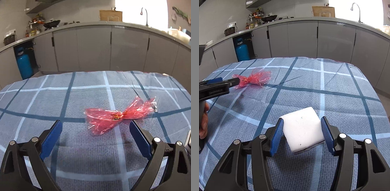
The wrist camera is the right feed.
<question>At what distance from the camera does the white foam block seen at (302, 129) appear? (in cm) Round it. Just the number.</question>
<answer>11</answer>
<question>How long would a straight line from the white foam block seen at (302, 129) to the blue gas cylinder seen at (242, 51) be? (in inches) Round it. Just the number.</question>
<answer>73</answer>
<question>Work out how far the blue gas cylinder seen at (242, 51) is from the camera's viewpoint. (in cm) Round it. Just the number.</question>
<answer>138</answer>
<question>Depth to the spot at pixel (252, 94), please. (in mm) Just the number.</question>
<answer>211</answer>
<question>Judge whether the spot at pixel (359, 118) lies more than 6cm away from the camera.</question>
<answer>yes</answer>
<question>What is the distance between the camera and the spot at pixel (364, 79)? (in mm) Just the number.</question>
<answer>238</answer>
